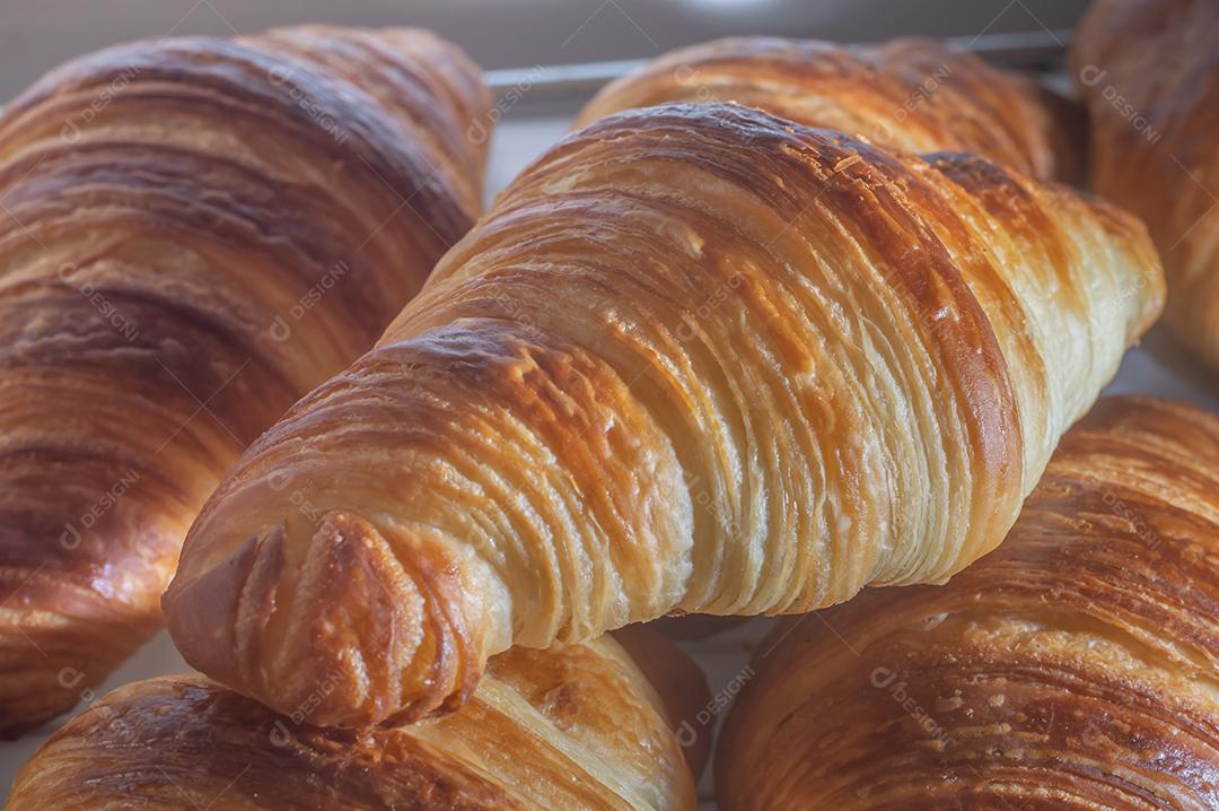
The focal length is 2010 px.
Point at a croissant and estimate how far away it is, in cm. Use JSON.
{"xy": [660, 411], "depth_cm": 26.7}
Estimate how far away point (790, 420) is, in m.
0.27
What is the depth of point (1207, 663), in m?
0.29
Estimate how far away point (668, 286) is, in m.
0.27
